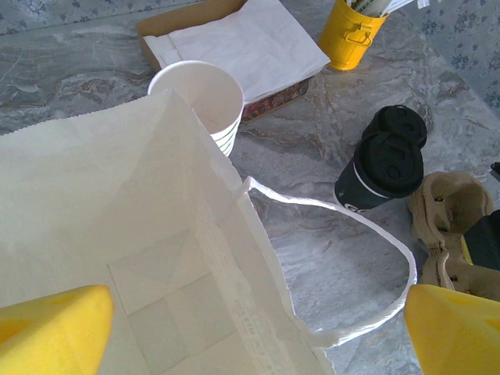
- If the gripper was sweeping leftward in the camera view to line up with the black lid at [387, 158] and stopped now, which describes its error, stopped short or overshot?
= overshot
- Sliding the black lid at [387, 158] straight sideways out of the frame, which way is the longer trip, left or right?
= left
